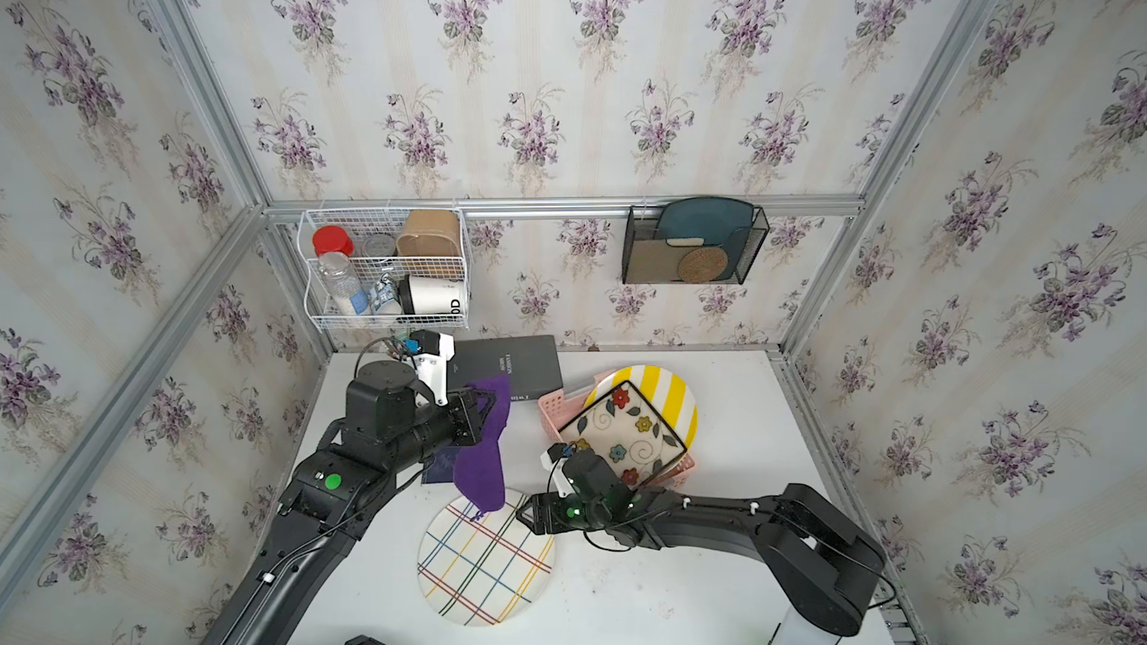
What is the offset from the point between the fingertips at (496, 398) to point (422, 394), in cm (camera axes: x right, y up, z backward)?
-5.8, 0.6, 17.4
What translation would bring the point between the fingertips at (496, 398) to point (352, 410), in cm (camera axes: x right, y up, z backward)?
-12.0, -1.0, 20.0
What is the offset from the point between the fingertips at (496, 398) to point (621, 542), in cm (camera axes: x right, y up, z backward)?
17.6, -20.2, -0.8
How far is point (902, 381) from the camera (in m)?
0.910
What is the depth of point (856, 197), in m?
0.966
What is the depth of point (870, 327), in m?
0.997
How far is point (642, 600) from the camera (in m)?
0.845
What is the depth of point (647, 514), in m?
0.628
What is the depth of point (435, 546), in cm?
89.8
